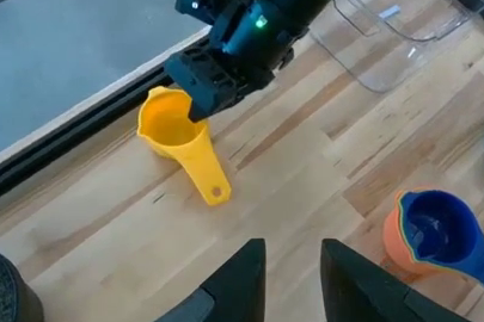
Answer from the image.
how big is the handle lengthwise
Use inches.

approximately 2.2 inches

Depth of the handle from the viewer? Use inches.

approximately 15.6 inches

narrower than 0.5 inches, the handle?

no

